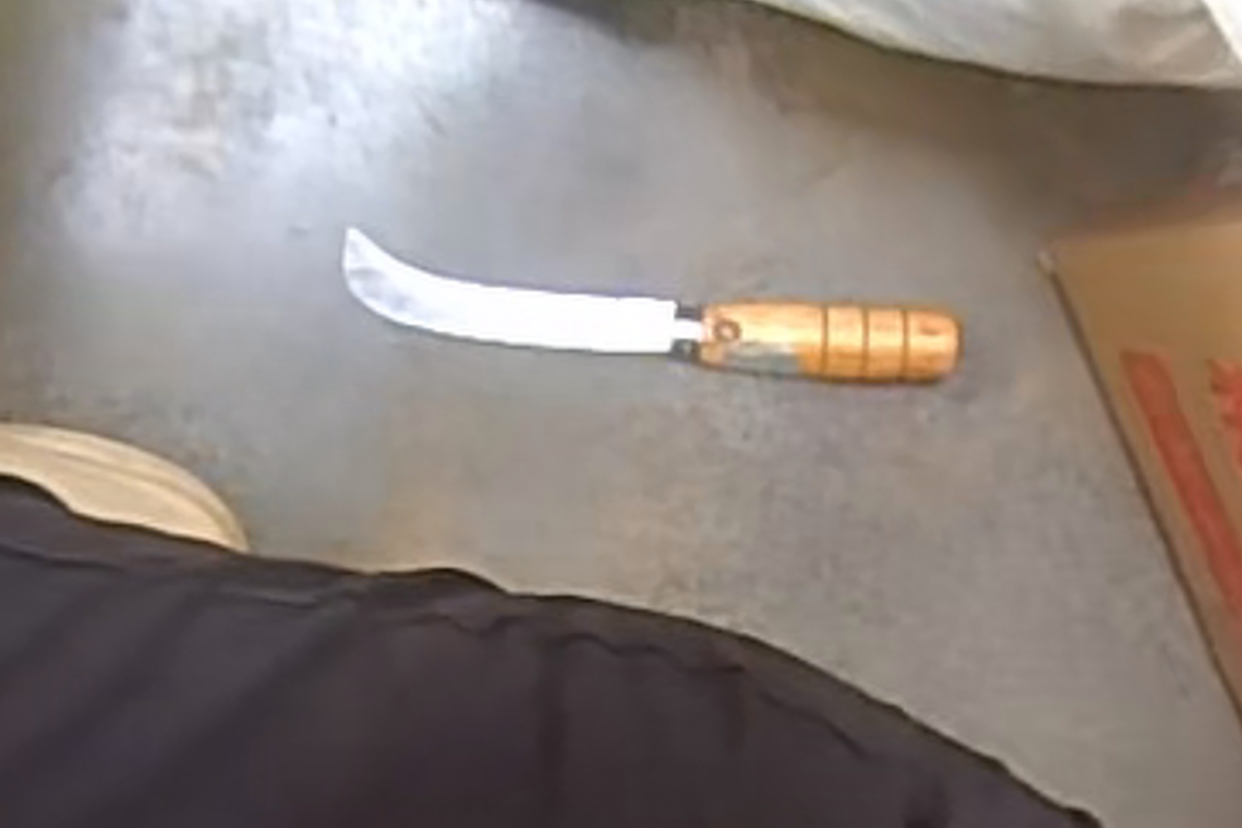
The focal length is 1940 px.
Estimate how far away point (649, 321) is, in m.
0.62
